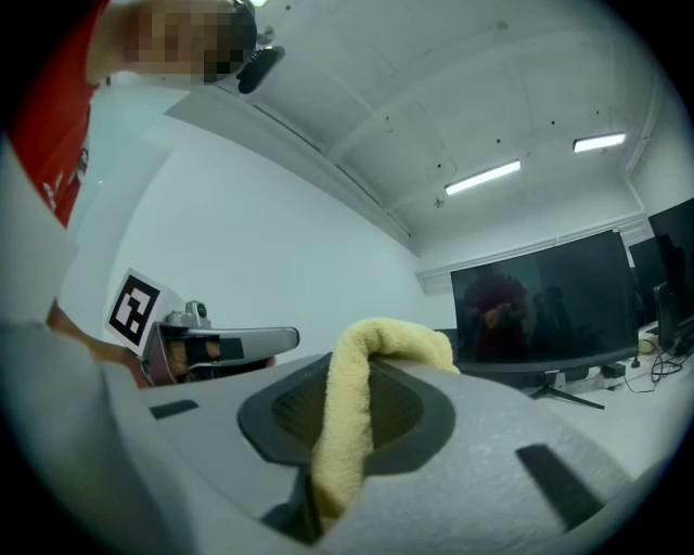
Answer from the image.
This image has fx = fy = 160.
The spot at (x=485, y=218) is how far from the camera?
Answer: 2.77 m
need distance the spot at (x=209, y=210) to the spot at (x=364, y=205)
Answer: 2.58 m
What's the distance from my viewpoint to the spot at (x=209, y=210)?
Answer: 0.94 m
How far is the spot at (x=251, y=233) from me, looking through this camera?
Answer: 1.15 m
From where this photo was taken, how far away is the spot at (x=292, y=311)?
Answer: 1.25 m
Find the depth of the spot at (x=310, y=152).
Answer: 2.15 m
